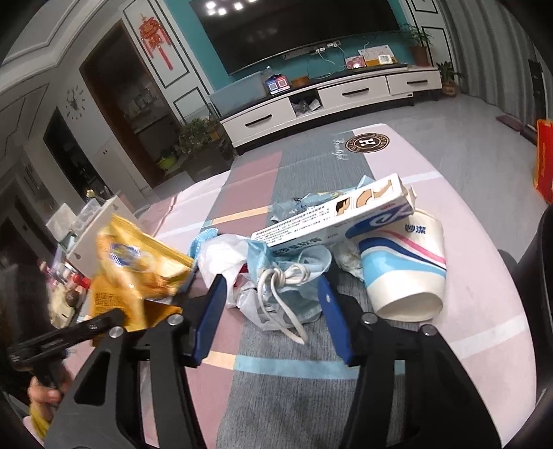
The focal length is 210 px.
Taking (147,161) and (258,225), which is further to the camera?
(147,161)

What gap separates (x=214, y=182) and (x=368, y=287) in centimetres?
41.3

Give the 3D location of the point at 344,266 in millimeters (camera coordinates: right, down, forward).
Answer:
(59, 35, 170)

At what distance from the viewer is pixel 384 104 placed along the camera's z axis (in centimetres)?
141.8

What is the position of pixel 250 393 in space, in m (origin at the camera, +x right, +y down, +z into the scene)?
(-0.019, 0.138, 0.133)

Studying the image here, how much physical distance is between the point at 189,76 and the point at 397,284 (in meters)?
2.234

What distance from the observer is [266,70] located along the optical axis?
1.393m

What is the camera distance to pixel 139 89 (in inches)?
73.87

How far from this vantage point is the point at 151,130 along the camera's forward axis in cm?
258.9

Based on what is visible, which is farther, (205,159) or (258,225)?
(205,159)

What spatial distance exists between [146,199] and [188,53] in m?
1.837

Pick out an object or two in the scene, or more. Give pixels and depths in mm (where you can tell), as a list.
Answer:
- long white carton (332,221): 130 mm
- tabletop (484,345)
- white plastic bag (221,256): 177 mm
- blue face mask (294,276): 130 mm
- paper cup (401,266): 116 mm

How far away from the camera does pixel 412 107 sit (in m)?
1.324

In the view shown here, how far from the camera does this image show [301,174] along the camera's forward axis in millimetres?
336

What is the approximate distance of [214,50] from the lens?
1386mm

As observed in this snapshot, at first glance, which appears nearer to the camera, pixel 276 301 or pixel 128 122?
pixel 276 301

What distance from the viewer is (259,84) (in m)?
1.462

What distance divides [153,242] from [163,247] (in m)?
0.012
